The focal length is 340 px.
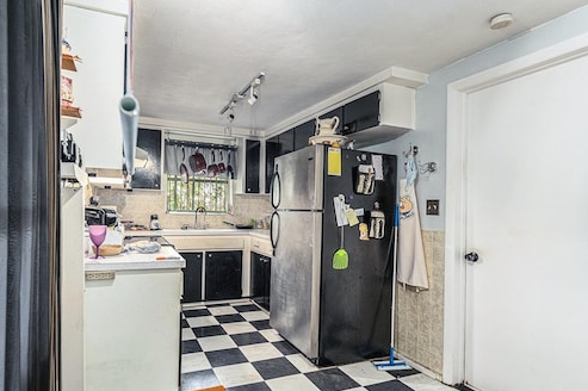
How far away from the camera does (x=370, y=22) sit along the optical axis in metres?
2.08

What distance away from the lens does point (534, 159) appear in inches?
87.5

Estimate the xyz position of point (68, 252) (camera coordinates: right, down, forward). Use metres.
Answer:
(-1.02, 0.26, 1.45)

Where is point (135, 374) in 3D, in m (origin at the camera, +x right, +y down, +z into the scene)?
(-0.94, 1.06, 1.88)

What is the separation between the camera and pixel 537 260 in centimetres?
219

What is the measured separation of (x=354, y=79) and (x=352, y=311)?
1.94m

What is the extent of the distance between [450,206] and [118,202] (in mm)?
3880

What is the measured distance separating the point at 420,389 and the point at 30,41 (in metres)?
2.80

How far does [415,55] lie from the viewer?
8.29 feet

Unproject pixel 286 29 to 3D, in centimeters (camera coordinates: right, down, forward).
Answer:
(-5, -100, 213)

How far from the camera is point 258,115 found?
4.10m

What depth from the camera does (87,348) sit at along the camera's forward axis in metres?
1.77

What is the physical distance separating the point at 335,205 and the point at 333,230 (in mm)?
203

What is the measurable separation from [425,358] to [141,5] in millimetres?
3062

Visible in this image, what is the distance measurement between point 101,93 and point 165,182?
295 cm

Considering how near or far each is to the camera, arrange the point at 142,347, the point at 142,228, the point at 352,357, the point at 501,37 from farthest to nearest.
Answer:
the point at 142,228
the point at 352,357
the point at 501,37
the point at 142,347

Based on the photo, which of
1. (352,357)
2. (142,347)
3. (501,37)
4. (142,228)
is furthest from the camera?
(142,228)

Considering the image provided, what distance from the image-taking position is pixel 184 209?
477 cm

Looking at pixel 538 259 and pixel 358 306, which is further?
pixel 358 306

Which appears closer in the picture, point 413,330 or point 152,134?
point 413,330

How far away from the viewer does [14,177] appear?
0.70 meters

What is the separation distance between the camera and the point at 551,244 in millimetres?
2123
